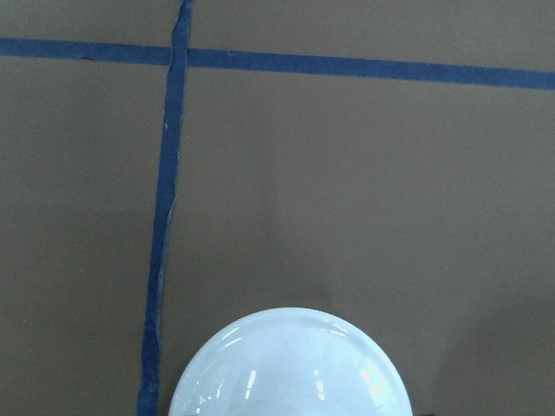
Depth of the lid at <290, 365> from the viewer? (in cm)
18.5 cm.
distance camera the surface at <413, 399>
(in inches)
7.4 in.
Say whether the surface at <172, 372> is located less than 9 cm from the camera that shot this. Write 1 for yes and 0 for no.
0
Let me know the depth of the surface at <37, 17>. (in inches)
8.2 in.
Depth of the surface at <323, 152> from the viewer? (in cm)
20.1 cm.
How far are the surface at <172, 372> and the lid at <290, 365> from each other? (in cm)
5.6 cm.
